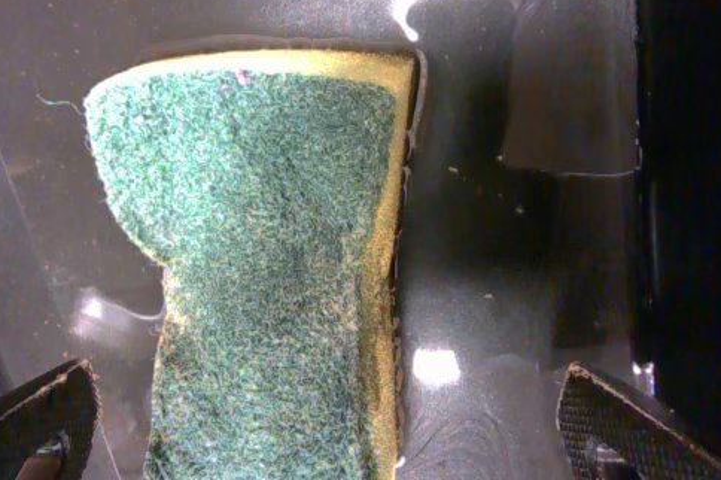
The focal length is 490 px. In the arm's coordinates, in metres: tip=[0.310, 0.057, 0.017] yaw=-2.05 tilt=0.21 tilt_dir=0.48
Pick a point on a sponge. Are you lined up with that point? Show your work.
Sponge: at (246, 139)
Where the gripper would land: (326, 383)
Error right in the image: about -0.015 m
Error up in the image: about 0.047 m
Image right, in the arm's axes = (cos(yaw), sin(yaw)) = (cos(-2.05), sin(-2.05)) = (-0.461, -0.887)
Image up, in the arm's axes = (-sin(yaw), cos(yaw)) = (0.887, -0.461)
Move = error right * image right + error up * image up = -0.015 * (-0.461, -0.887) + 0.047 * (0.887, -0.461) = (0.049, -0.008) m
New position = tip + move = (0.310, 0.057) + (0.049, -0.008) = (0.359, 0.049) m
Distance to move = sqrt(0.049^2 + (-0.008)^2) = 0.050 m
Lined up (within 0.02 m)? 0.050 >= 0.02, so no
